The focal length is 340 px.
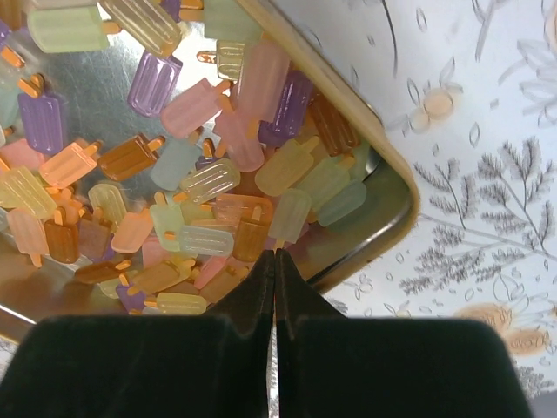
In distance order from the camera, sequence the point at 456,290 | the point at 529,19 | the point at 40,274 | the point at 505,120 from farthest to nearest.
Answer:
1. the point at 456,290
2. the point at 40,274
3. the point at 505,120
4. the point at 529,19

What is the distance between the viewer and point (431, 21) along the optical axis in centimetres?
13.1

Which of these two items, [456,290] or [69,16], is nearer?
[69,16]

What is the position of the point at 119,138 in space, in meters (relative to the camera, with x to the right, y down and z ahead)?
(-0.073, -0.034, 0.155)

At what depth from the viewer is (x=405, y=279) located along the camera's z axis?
206 mm

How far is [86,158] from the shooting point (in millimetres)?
161

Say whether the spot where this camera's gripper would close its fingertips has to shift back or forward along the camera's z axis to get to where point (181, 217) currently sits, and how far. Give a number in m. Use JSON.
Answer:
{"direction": "forward", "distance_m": 0.024}

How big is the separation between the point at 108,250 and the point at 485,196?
0.201 metres

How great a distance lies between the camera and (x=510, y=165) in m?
0.163

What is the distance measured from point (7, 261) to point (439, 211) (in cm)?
22.9

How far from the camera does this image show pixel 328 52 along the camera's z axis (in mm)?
138

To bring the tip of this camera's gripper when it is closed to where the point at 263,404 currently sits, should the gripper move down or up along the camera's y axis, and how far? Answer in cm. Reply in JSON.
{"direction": "down", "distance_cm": 2.3}

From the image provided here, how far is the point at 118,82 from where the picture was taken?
14.3 centimetres

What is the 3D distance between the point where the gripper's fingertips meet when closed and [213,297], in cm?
6.3

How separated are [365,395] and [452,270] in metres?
0.197

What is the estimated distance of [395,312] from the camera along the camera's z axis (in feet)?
0.731

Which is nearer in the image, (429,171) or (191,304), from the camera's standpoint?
(429,171)

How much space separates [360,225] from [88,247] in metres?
0.145

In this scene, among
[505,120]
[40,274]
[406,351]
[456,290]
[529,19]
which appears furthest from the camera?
[456,290]

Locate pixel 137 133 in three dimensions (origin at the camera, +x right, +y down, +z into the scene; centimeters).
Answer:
(-6.4, -3.6, 15.4)

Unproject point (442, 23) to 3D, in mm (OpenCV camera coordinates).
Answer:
(64, -74, 131)

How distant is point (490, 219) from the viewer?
18.0 cm

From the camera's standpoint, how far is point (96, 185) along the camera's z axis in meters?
0.168

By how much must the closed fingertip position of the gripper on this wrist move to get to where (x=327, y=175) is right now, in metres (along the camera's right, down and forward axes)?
(0.023, -0.036, 0.003)

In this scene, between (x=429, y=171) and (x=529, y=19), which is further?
(x=429, y=171)

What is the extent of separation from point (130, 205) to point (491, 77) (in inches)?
6.90

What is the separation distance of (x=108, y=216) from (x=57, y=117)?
0.052 metres
